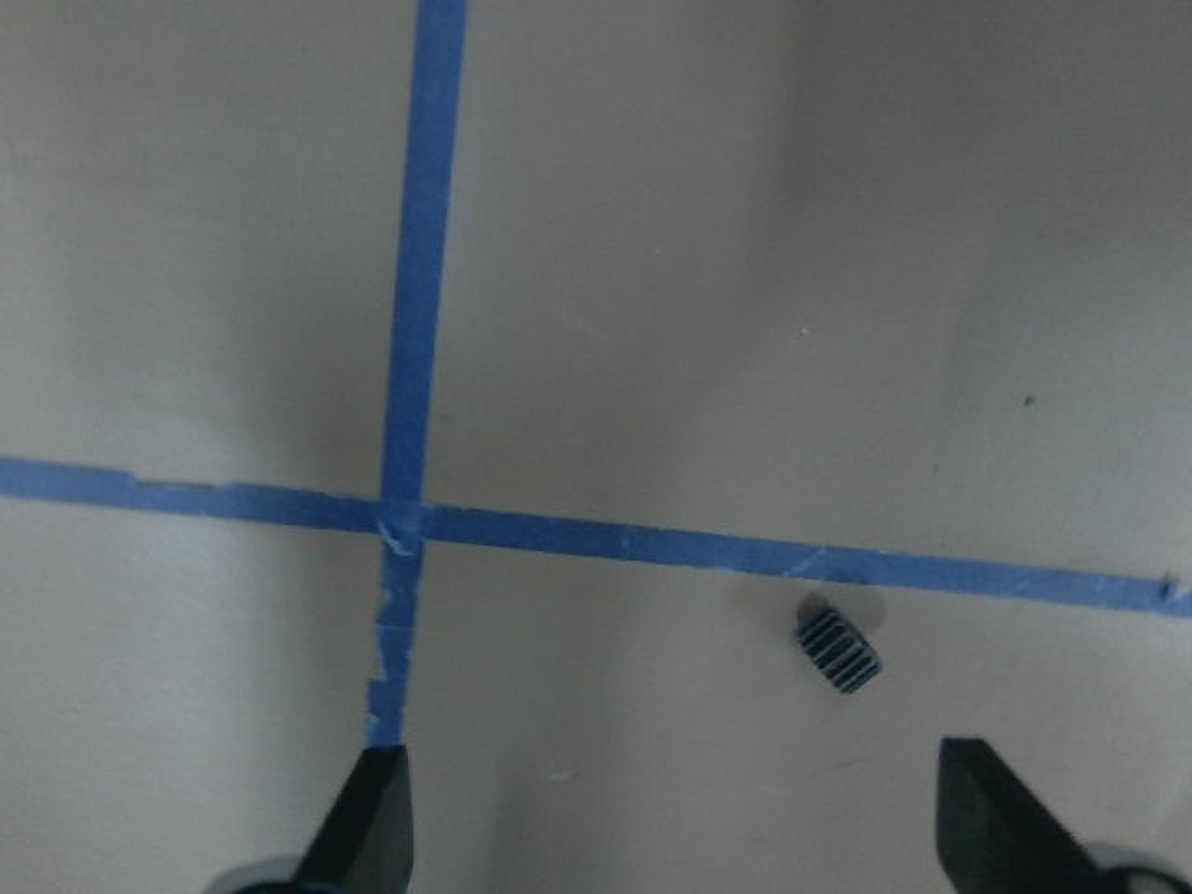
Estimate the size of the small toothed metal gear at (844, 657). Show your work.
True span ≈ 2.3 cm
Edges: (810, 616), (865, 682)
Span in the image = sqrt((865 - 810)^2 + (682 - 616)^2) = 86 px
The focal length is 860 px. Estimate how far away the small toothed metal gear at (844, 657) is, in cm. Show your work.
Depth = focal length * true span / span in the image = 860 * 2.3 / 86 = 23.0 cm
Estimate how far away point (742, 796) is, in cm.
25.1
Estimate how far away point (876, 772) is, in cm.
25.2
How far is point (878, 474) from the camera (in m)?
0.221
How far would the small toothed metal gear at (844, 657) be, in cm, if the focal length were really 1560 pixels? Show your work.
Depth = focal length * true span / span in the image = 1560 * 2.3 / 86 = 41.7 cm
